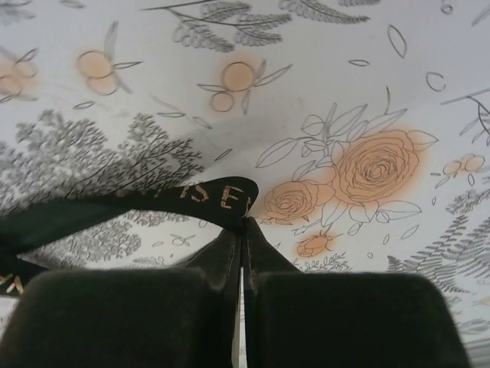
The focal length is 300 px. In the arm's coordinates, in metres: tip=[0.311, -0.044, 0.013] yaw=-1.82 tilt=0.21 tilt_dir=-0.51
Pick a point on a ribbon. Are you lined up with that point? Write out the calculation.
Ribbon: at (192, 194)
Spot straight below the gripper: (242, 217)
Offset right in the picture ≈ -0.023 m
Offset up in the picture ≈ 0.018 m
Picture right, in the arm's axes = (cos(yaw), sin(yaw)) = (cos(-1.82), sin(-1.82)) = (-0.247, -0.969)
Picture up, in the arm's axes = (-sin(yaw), cos(yaw)) = (0.969, -0.247)
Move = offset right * picture right + offset up * picture up = -0.023 * (-0.247, -0.969) + 0.018 * (0.969, -0.247) = (0.023, 0.018) m
Goal = tip + move = (0.311, -0.044) + (0.023, 0.018) = (0.334, -0.026) m
Distance to move = sqrt(0.023^2 + 0.018^2) = 0.029 m
Lined up (within 0.02 m)? 0.029 >= 0.02, so no
